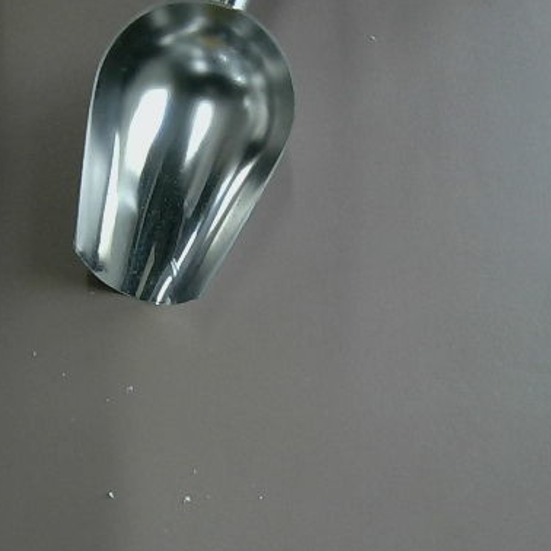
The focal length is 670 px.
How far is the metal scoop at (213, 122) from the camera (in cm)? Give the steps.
Physical span ≈ 9.6 cm
Endpoints: (90, 107), (289, 132)
Apparent span = √((289 - 90)² + (132 - 107)²) = 201 px
Depth = focal length · physical span / apparent span = 670 · 9.6 / 201 = 32.0 cm
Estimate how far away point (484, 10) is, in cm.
36.3
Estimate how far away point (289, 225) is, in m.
0.356
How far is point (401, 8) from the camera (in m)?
0.362
